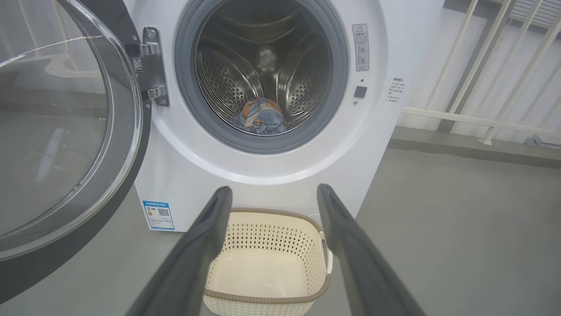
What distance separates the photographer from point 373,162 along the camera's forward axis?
499 mm

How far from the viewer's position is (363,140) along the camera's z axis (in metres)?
0.471

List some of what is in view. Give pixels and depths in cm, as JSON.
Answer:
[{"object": "clothes", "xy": [259, 122], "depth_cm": 62.3}]

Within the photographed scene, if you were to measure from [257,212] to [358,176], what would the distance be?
27.1 centimetres

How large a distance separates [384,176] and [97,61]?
3.516 feet

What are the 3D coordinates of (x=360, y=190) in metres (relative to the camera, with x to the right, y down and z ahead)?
(0.200, 0.092, 0.542)

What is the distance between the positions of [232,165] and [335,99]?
277 millimetres

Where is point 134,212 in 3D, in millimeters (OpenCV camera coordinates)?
(-460, 183, 665)

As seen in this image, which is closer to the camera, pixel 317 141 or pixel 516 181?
pixel 317 141

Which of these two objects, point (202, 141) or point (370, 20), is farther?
point (202, 141)

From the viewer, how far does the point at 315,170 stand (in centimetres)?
51.8

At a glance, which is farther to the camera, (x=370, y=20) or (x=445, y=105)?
(x=445, y=105)

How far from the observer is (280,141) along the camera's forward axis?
494mm

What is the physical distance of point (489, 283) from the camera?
586 mm

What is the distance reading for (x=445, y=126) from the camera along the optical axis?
4.613 feet

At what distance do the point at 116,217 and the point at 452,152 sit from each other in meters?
1.708

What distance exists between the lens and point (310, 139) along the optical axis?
49.4cm

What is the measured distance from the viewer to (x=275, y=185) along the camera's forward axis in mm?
531
